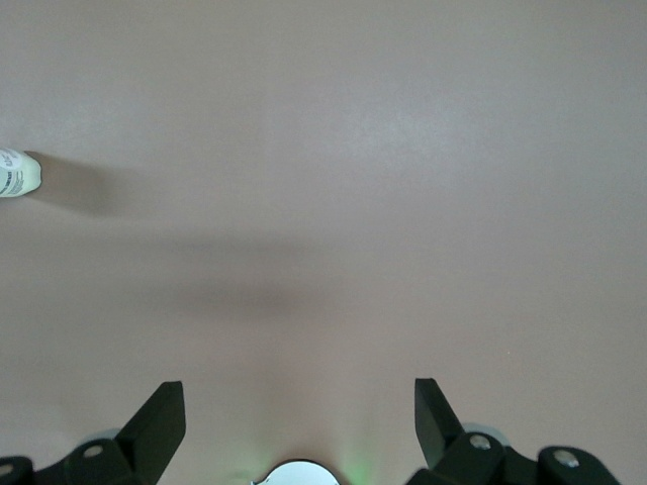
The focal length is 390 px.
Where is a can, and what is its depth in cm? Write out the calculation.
Position in the image: (17, 172)
Edges: (21, 152), (21, 195)
Apparent size = 195 - 152 = 43 px
True size: about 6.7 cm
Depth = focal length * true size / apparent size = 390 * 6.7 / 43 = 60.8 cm
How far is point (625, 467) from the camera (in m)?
0.698
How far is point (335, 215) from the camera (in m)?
0.629
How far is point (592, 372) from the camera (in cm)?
66.7
